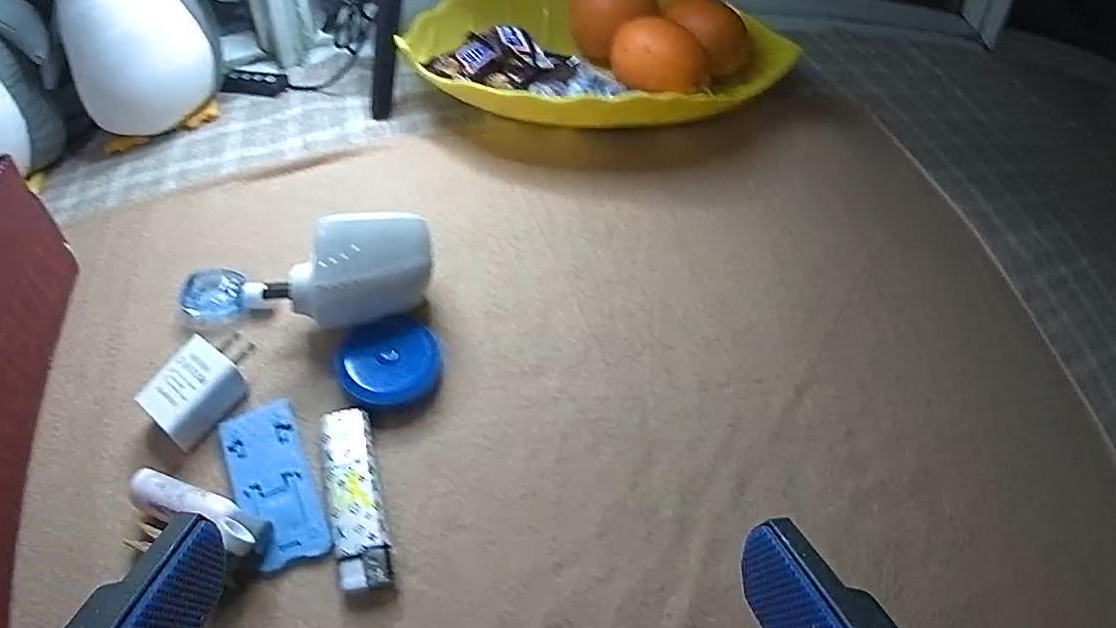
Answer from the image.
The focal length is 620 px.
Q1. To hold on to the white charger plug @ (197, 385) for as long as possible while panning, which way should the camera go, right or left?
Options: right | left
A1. left

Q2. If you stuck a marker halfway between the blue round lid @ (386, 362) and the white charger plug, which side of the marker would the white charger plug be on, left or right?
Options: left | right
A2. left

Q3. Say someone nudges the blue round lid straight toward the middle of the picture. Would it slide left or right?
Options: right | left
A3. right

